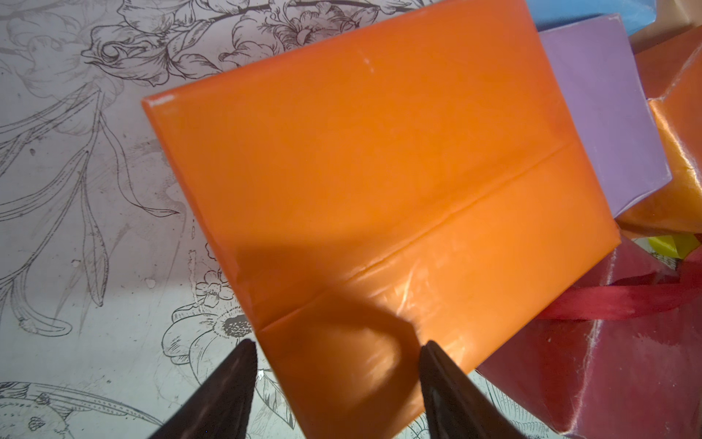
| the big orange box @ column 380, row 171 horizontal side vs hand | right |
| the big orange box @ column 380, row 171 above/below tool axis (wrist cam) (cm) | up by 6.0 |
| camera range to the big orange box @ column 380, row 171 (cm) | 9.4 |
